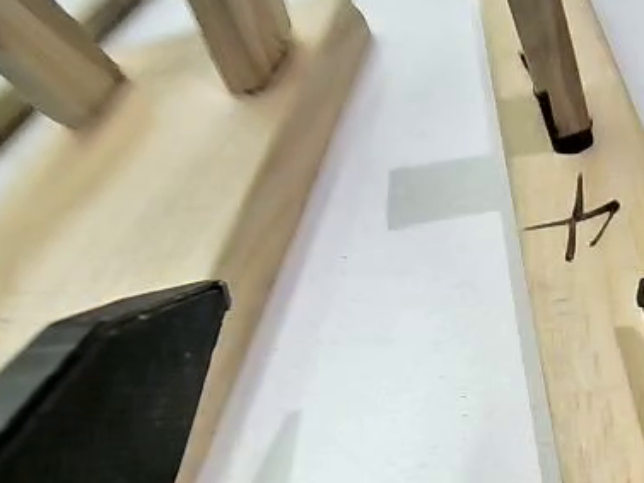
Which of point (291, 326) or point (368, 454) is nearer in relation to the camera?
point (368, 454)

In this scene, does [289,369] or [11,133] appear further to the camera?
[11,133]

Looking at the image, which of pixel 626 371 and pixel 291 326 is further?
pixel 291 326

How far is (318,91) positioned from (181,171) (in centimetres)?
6.1

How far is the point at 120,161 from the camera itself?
0.726ft

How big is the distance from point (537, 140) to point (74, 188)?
0.574 feet

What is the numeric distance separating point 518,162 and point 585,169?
0.062 ft

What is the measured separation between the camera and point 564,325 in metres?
0.106

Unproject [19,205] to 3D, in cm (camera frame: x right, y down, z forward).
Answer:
(-11.8, -1.4, 23.4)

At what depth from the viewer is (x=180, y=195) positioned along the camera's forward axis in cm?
18.9

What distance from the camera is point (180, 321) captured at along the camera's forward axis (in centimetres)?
9.0

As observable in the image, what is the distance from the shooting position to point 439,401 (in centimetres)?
12.7

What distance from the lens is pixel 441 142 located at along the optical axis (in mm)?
185

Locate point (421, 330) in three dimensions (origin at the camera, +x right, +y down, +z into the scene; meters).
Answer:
(0.028, 0.025, 0.143)

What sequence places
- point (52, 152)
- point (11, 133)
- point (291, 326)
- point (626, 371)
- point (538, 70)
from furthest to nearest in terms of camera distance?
point (11, 133), point (52, 152), point (291, 326), point (538, 70), point (626, 371)

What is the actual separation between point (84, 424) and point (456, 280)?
10.4 cm

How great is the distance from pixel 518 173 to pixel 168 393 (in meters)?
0.104

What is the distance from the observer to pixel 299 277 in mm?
179

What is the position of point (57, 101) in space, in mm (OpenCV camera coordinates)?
(-109, -59, 247)

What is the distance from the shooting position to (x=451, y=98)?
19.7 centimetres

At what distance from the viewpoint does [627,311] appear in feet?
0.332

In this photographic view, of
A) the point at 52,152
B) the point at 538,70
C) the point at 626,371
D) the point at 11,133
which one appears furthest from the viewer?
the point at 11,133

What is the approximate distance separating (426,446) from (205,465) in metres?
0.065
